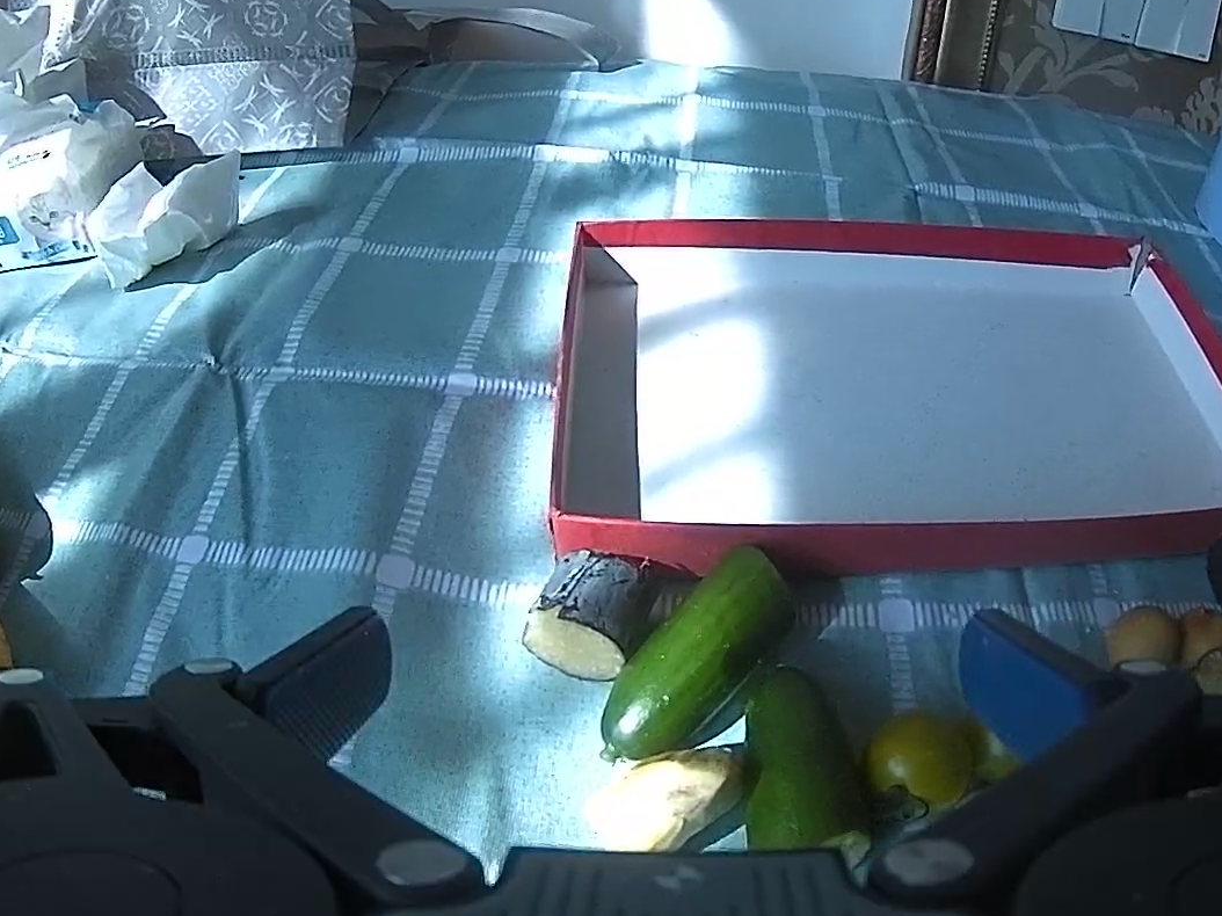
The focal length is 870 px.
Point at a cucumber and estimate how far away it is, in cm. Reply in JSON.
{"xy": [688, 670], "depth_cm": 24.7}
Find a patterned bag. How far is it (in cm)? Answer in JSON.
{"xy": [288, 58], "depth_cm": 49.9}
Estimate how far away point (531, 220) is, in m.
0.473
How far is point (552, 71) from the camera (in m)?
0.631
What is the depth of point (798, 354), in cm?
39.1
